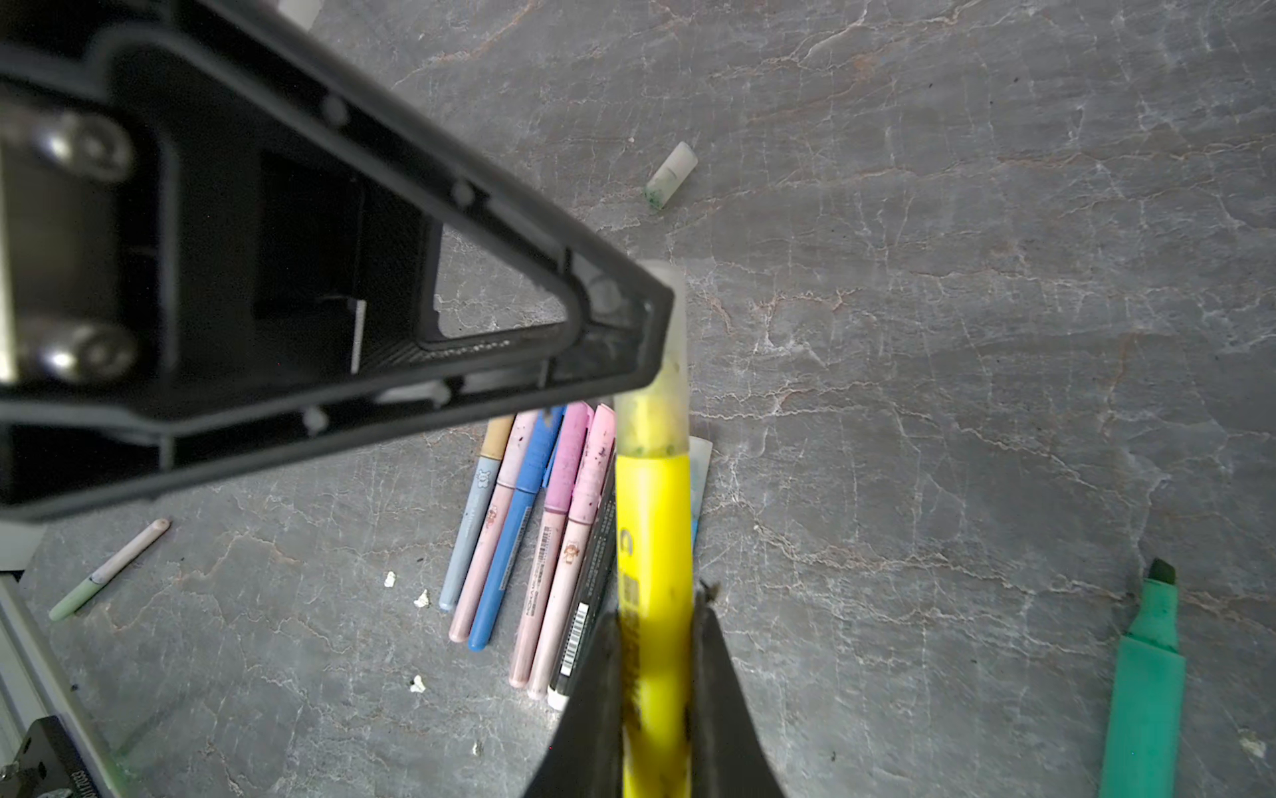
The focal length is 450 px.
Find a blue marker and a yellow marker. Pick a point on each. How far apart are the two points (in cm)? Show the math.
Blue marker: at (489, 594), depth ≈ 24.1 cm
Yellow marker: at (653, 467), depth ≈ 8.4 cm
Offset in the image plane ≈ 12.6 cm
Depth offset = 24.1 − 8.4 = 15.7 cm
Straight-line distance = √(offset in the image plane² + depth offset²) = √(12.6² + 15.7²) = 20.1 cm
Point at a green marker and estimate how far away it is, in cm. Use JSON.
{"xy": [1140, 755], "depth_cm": 13.9}
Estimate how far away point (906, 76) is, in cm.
24.2
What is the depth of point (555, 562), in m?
0.233
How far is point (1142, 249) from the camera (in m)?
0.184
